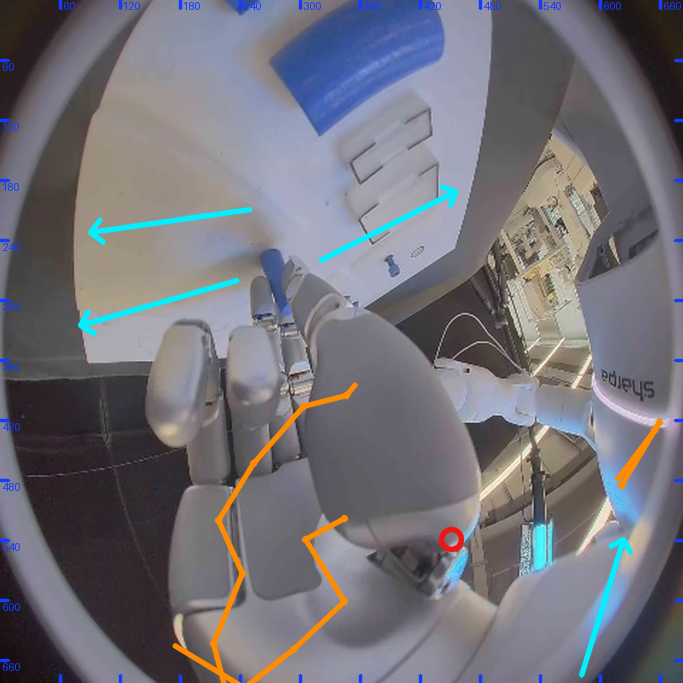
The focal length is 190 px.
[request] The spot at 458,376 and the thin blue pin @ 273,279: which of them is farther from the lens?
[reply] the spot at 458,376
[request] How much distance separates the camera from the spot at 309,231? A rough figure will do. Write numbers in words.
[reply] fourteen centimetres
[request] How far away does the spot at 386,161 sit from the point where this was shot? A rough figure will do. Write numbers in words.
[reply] ten centimetres
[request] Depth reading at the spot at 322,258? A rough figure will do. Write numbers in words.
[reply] eighteen centimetres
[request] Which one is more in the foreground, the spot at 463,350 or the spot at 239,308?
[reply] the spot at 239,308
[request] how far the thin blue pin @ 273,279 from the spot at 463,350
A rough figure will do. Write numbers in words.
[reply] seventy-three centimetres
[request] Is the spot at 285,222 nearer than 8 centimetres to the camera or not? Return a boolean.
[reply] false
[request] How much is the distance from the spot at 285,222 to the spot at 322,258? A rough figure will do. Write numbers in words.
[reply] six centimetres
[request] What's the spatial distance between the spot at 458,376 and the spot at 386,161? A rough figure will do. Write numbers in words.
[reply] thirty-seven centimetres
